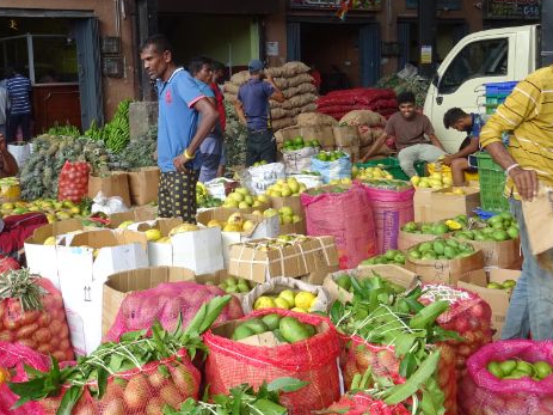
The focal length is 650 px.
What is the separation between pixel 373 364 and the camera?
238cm

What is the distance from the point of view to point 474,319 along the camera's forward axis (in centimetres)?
311

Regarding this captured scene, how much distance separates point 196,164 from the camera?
595cm

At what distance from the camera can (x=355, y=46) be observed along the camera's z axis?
651 inches

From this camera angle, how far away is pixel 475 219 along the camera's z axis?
571 cm

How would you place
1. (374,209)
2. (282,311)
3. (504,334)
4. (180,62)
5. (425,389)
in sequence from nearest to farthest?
(425,389) → (282,311) → (504,334) → (374,209) → (180,62)

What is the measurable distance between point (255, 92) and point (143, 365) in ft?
23.3

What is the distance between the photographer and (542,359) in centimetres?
311

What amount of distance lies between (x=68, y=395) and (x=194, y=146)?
118 inches

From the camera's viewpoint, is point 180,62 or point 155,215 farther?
point 180,62

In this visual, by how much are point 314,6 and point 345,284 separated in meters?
12.5

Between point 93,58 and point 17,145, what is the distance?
9.12 ft

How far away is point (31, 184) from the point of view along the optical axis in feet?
27.3

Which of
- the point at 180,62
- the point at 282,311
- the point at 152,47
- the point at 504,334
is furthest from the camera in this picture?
the point at 180,62

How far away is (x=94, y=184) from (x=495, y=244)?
4437 millimetres

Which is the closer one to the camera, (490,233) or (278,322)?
(278,322)

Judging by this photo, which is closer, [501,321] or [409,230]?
[501,321]

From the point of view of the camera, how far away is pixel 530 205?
3249 millimetres

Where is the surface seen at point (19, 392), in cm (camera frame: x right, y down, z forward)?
(-77, 55, 195)

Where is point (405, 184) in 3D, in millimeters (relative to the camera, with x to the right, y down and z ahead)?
(1158, -214, 6044)

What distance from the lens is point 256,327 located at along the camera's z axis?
2.42 m

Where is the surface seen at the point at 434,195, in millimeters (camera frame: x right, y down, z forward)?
(1444, -121, 6198)

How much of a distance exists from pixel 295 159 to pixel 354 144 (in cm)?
211
